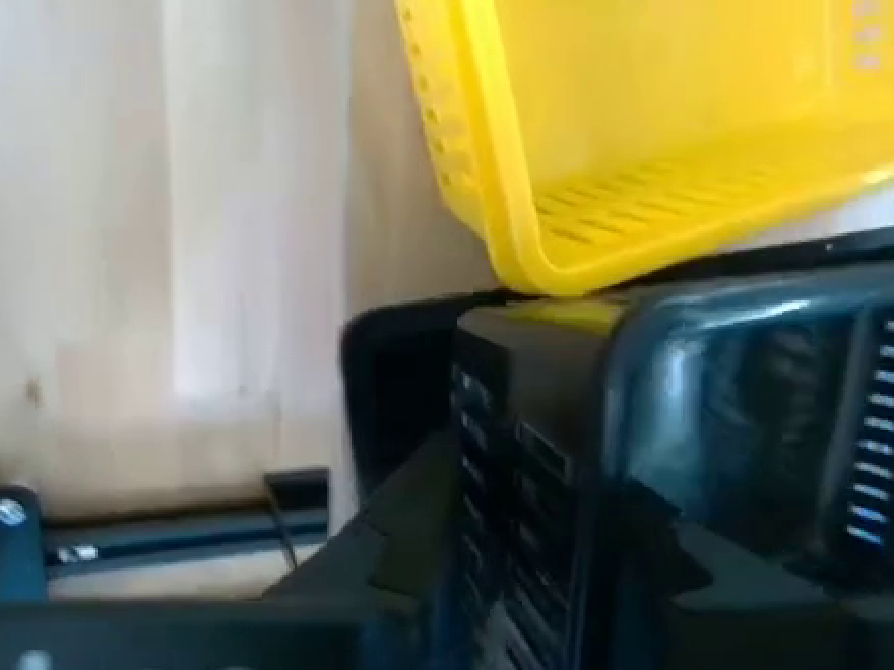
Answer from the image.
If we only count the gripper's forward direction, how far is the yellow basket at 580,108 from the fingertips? about 0.208 metres
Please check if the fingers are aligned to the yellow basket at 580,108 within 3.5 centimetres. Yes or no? no
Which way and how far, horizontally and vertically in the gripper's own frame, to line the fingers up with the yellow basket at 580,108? right by 0.057 metres, up by 0.059 metres
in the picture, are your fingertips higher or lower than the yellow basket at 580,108 lower
